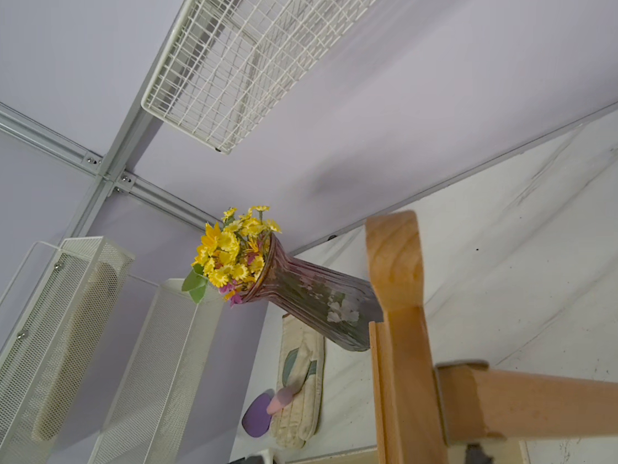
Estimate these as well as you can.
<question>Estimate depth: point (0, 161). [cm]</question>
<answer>The camera is 71.7 cm from point (0, 161).</answer>
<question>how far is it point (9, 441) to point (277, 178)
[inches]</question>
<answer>Just about 20.0 in.</answer>
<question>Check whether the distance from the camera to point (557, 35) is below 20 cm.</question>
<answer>No</answer>
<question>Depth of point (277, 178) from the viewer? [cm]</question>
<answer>About 71.1 cm from the camera.</answer>
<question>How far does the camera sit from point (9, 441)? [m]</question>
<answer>That's 0.510 m.</answer>
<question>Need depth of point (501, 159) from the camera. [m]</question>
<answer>It's 0.491 m away.</answer>
